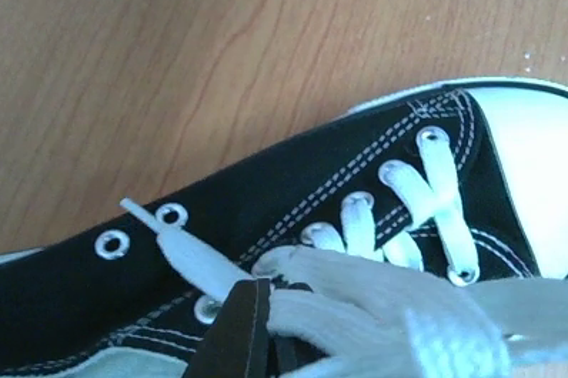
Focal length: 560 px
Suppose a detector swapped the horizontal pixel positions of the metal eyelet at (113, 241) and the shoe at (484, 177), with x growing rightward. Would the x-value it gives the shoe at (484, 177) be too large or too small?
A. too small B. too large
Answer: A
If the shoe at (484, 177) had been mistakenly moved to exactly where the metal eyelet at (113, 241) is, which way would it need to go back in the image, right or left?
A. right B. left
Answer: A
